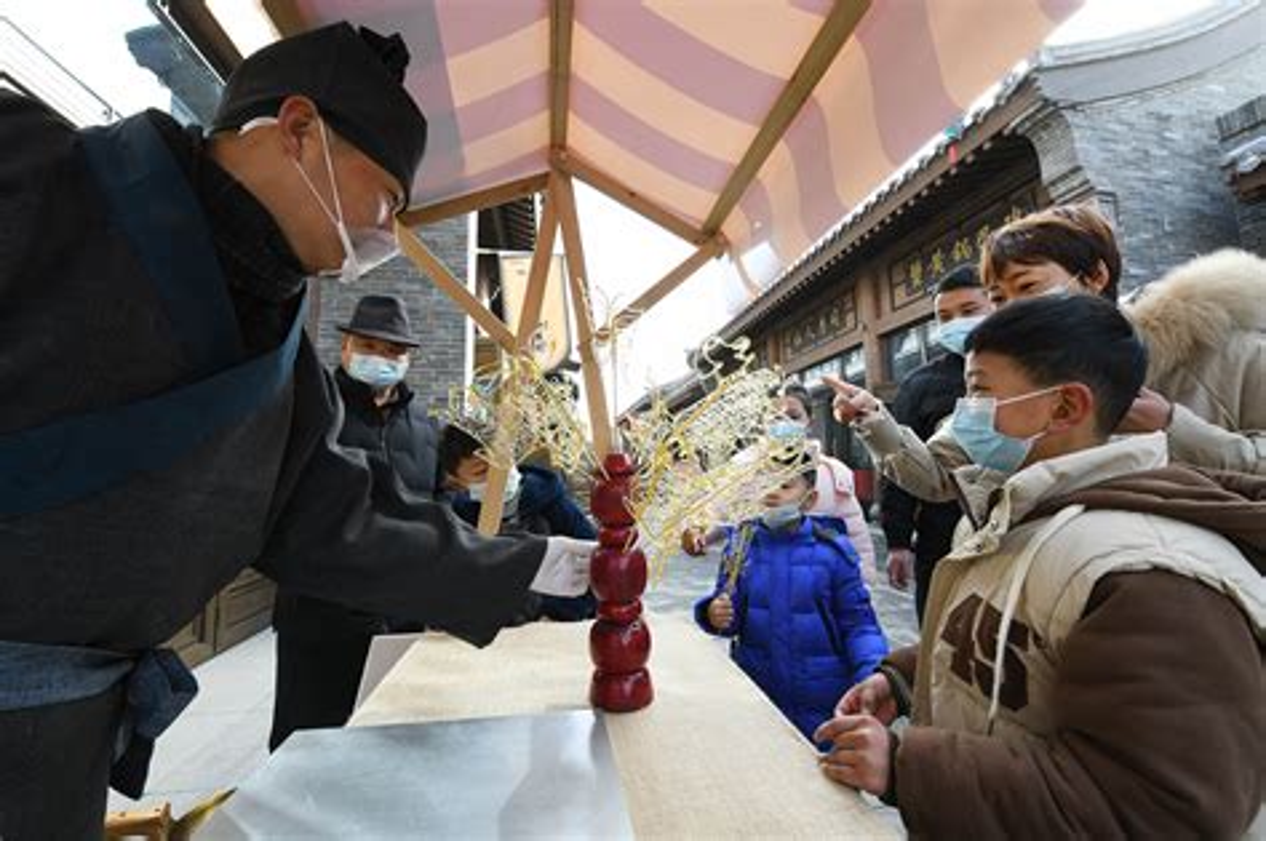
Depth reading at the wooden beam at (519, 345), in inches? Tell me briefly.
Estimated at 54.9 inches.
Which of these is closer to the viewer: the child in blue puffy jacket or the black traditional hat at (337, 92)? Tell me briefly.
Looks like the black traditional hat.
Is the spot at pixel (177, 281) less than 13 inches away from where the picture was taken? Reply YES or NO.
NO
I want to know how far the spot at pixel (100, 348) is from the camera. Report lengths in inches. Tell me briefly.
The camera is 28.6 inches from the spot at pixel (100, 348).
How far from the camera would you say the spot at pixel (169, 537) is, in inches? Tell me briefly.
29.7 inches.
Can you tell how far the spot at pixel (1163, 703) is from the camera, in inches? Tell me briefly.
About 24.8 inches.
